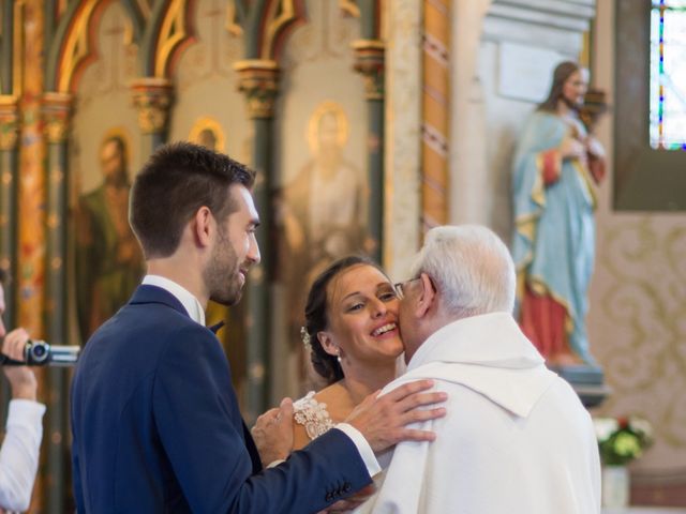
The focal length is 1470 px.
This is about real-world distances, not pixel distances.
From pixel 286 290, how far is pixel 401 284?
6190 mm

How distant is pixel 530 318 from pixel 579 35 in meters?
1.82

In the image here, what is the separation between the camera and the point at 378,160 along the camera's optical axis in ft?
29.7

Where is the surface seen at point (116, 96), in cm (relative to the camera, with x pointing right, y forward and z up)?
(-161, 1046, 114)

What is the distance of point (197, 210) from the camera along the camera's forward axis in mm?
3037

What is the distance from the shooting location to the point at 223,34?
9.95 metres

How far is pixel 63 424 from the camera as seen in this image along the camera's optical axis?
33.7 ft

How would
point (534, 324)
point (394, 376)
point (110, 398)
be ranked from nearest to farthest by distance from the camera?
point (110, 398) → point (394, 376) → point (534, 324)

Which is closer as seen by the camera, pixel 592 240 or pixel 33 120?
pixel 592 240

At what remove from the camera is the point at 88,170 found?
10531mm

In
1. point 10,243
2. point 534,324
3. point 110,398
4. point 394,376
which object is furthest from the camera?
point 10,243

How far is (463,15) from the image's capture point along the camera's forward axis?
27.2 ft

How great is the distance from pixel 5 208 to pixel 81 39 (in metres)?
1.32

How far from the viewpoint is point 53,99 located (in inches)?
409

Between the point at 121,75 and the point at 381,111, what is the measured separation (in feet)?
7.51

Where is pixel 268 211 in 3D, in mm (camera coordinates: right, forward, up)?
(-481, 9500, 294)

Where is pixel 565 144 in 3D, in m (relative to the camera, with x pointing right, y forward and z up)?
(1.24, 8.20, 0.63)

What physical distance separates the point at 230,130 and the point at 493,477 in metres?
7.01

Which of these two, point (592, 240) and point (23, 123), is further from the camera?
point (23, 123)

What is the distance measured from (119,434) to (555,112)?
228 inches

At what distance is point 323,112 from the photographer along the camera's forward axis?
30.9 feet

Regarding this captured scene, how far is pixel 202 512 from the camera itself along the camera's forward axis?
2.84 metres

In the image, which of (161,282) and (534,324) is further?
(534,324)
